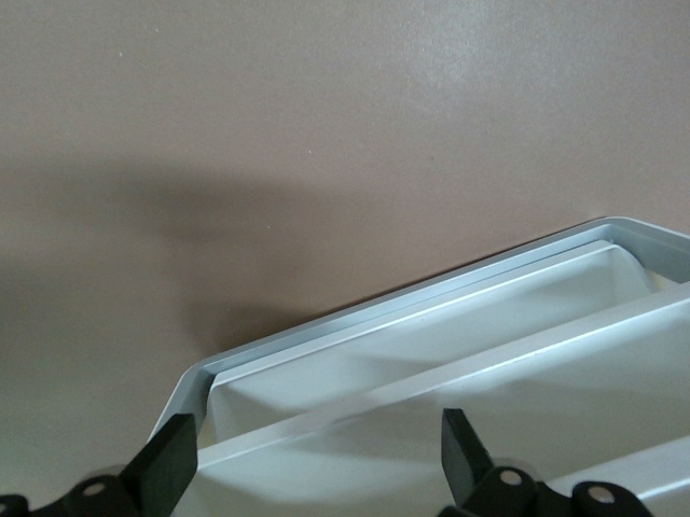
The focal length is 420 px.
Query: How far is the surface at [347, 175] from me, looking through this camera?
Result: ~23.6 cm.
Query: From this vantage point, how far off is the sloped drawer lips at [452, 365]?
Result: ~17.7 cm.
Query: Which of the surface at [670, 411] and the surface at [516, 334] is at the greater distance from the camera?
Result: The surface at [516, 334].
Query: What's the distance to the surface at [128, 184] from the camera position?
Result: ~23.2 cm.
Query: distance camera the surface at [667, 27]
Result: ~21.6 cm.
